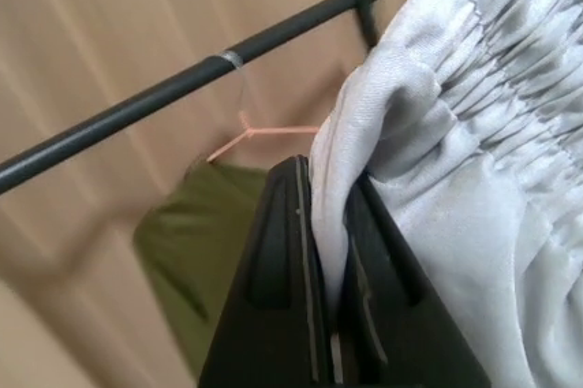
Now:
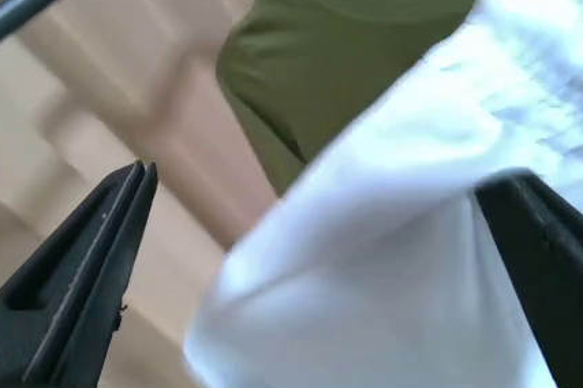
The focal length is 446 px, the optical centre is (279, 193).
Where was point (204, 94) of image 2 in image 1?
[116, 256]
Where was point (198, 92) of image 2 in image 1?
[111, 255]
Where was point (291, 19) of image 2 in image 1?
[206, 206]
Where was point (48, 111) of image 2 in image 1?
out of view
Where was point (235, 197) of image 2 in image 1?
[136, 351]
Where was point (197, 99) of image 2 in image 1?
[109, 259]
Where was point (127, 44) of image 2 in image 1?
[46, 207]
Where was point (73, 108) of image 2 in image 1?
out of view
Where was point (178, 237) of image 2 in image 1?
out of view
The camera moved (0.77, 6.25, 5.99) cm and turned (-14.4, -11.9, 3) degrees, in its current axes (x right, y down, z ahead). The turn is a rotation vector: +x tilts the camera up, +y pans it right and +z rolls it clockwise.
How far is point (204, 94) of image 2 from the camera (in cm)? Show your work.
Match in image 1: (116, 256)
Lens distortion: small
With the camera's turn undone = (116, 256) rotated by (14.4, 11.9, -3) degrees = (216, 148)
Parallax in y = 148 - 94 = 54 px
Pixels from centre = 148 - 193 = -45 px
Depth = (focal length × move down - pixels from centre × move ahead) / parallax = (446 × 6.25 - (-45) × 5.99) / 54 = (2787.5 - (-269.55)) / 54 = 3057.05 / 54 = 56.6 cm
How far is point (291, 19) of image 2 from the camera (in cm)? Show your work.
Match in image 1: (206, 206)
Lens distortion: small
With the camera's turn undone = (206, 206) rotated by (14.4, 11.9, -3) degrees = (297, 94)
Parallax in y = 94 - 19 = 75 px
Pixels from centre = 94 - 193 = -99 px
Depth = (focal length × move down - pixels from centre × move ahead) / parallax = (446 × 6.25 - (-99) × 5.99) / 75 = (2787.5 - (-593.01)) / 75 = 3380.51 / 75 = 45.1 cm
